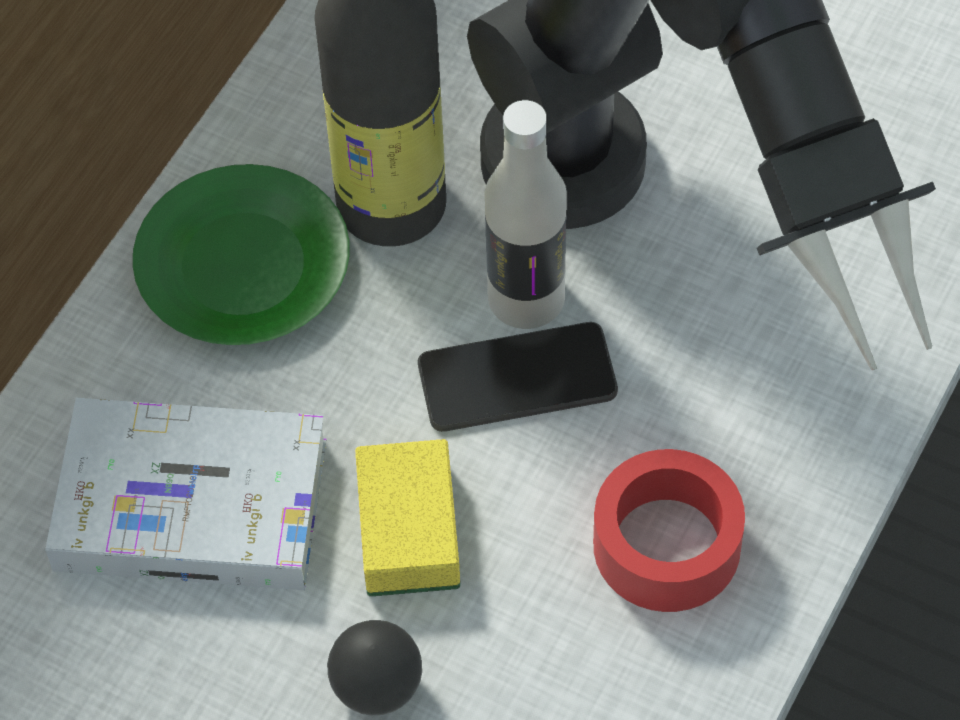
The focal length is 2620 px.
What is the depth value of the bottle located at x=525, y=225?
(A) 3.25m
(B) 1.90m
B
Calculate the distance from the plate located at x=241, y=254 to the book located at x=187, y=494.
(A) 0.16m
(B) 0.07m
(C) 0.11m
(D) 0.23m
D
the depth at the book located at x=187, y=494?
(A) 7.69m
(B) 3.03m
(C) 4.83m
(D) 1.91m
D
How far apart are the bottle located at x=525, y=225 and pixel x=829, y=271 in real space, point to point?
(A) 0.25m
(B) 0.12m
A
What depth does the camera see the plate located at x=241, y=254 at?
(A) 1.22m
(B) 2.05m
B
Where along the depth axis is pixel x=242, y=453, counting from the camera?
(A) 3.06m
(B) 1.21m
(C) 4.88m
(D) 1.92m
D
